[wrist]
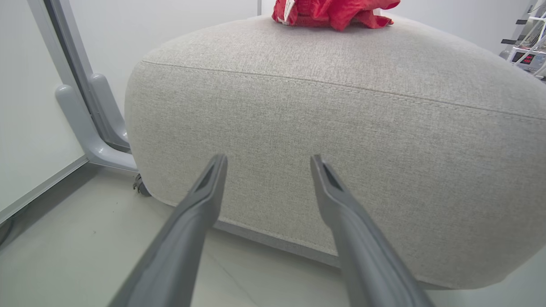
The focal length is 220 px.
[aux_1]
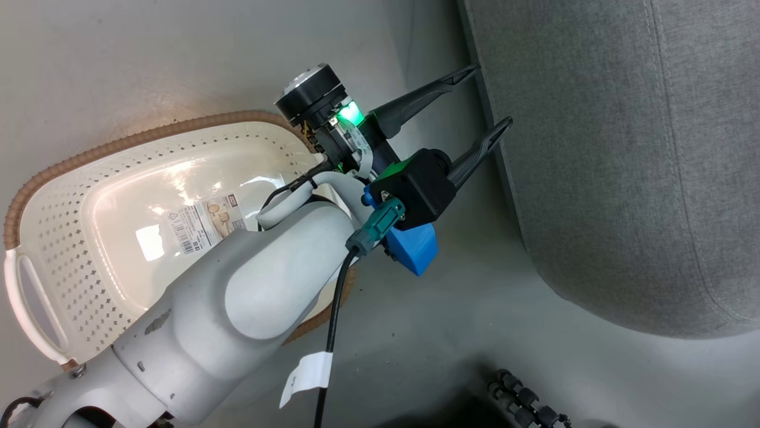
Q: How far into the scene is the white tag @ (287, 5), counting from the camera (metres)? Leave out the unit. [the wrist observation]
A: 0.277
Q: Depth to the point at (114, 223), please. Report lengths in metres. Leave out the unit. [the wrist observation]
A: 0.455
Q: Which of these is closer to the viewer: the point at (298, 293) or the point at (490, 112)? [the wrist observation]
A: point at (490, 112)
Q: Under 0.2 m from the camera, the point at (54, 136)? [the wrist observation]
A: no
